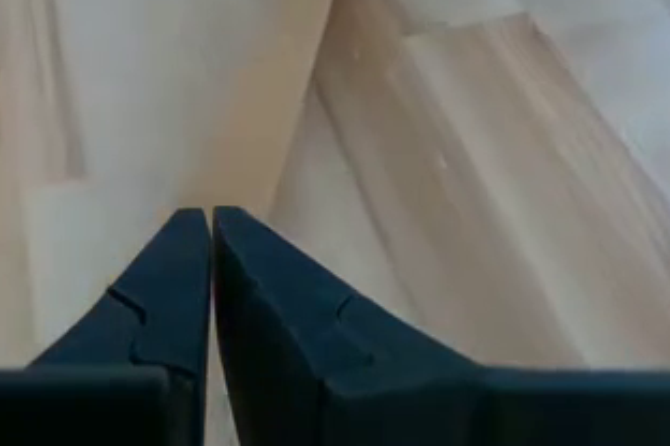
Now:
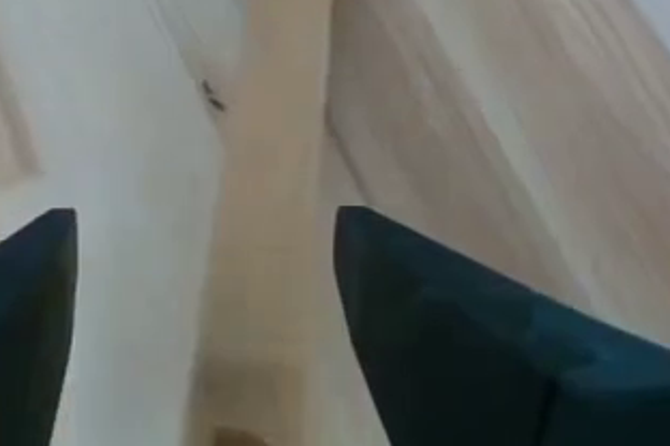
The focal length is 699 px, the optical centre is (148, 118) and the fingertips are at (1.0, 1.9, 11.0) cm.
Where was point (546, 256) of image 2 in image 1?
[545, 318]
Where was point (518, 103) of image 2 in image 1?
[521, 191]
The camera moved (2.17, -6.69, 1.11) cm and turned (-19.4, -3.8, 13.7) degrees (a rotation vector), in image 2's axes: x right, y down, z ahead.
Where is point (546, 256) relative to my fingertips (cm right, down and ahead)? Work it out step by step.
Same point in image 1: (545, 318)
Lens distortion: small
Without the rotation = (545, 318) rotated by (19.4, 3.8, -13.7) degrees = (611, -26)
Shift in y = -26 - 256 = -282 px
Pixels from centre = -26 - 118 = -144 px
Depth = (focal length × move down - pixels from centre × move ahead) / shift = (699 × (-6.69) - (-144) × 1.11) / (-282) = (-4676.31 - (-159.84)) / (-282) = -4516.47 / (-282) = 16.0 cm
Right of the camera = (x - centre x) × depth / focal length = (546 - 148) × 16.0 / 699 = 9.1 cm
Down from the camera = (y - centre y) × depth / focal length = (256 - 118) × 16.0 / 699 = 3.2 cm
Offset = (right, down, depth) - fingertips = (9.1, 3.2, 16.0) - (1.0, 1.9, 11.0) = (8.1, 1.3, 5.0) cm
Between the fingers? no
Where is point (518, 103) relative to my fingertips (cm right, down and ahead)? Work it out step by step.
Same point in image 1: (521, 191)
Lens distortion: small
Without the rotation = (521, 191) rotated by (19.4, 3.8, -13.7) degrees = (579, -155)
Shift in y = -155 - 103 = -258 px
Pixels from centre = -155 - 118 = -273 px
Depth = (focal length × move down - pixels from centre × move ahead) / shift = (699 × (-6.69) - (-273) × 1.11) / (-258) = (-4676.31 - (-303.03)) / (-258) = -4373.28 / (-258) = 17.0 cm
Right of the camera = (x - centre x) × depth / focal length = (518 - 148) × 17.0 / 699 = 9.0 cm
Down from the camera = (y - centre y) × depth / focal length = (103 - 118) × 17.0 / 699 = -0.4 cm
Offset = (right, down, depth) - fingertips = (9.0, -0.4, 17.0) - (1.0, 1.9, 11.0) = (8.0, -2.3, 6.0) cm
Between the fingers? no
